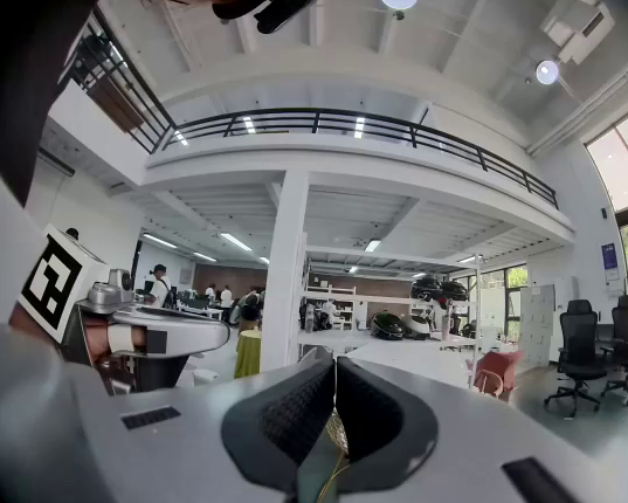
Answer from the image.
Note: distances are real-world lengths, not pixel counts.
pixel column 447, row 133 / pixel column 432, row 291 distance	8.2 feet
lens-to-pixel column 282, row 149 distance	6.1 feet
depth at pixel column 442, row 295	4.6 feet
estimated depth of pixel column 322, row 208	9.5 feet
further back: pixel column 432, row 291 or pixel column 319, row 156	Pixel column 319, row 156
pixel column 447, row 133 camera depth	6.7 feet
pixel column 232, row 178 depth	6.5 feet
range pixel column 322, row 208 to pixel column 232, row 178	4.7 feet
